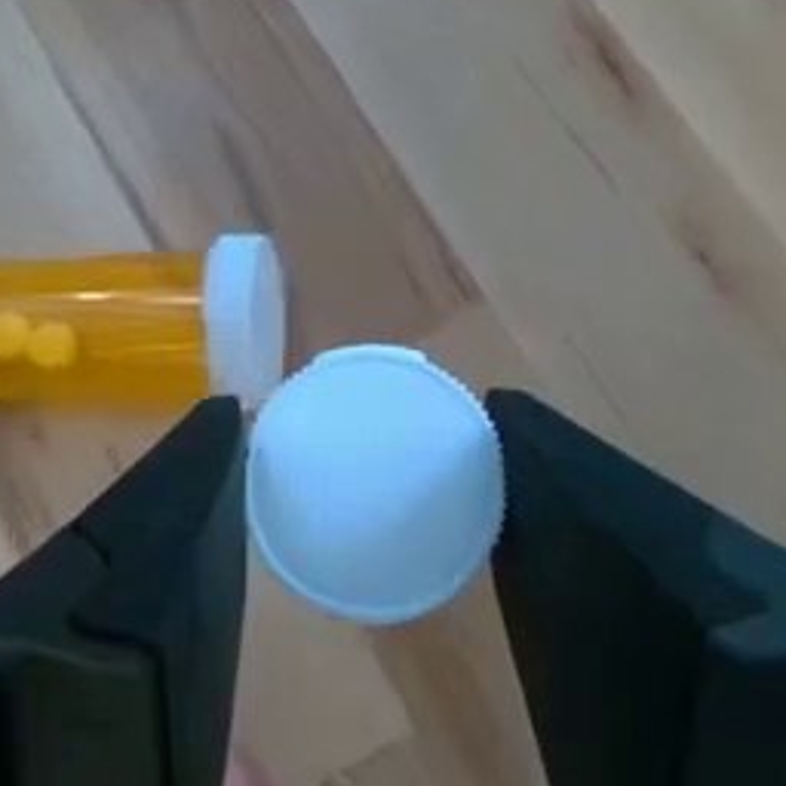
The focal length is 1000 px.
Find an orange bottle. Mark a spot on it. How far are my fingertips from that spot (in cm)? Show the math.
Where the fingertips would meet: pixel (376, 435), depth: about 10.9 cm
Orange bottle: pixel (56, 320), depth: about 15.8 cm
Forward = object depth - fingertip depth = 15.8 - 10.9 = 4.9 cm
Right of the fingertips: about -4.6 cm
Down from the fingertips: about -1.0 cm
Distance = sqrt(forward^2 + right^2 + down^2) = sqrt(4.9^2 + (-4.6)^2 + (-1.0)^2) = 6.8 cm
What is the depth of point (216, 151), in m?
0.18
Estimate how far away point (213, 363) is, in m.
0.15
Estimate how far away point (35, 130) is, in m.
0.18
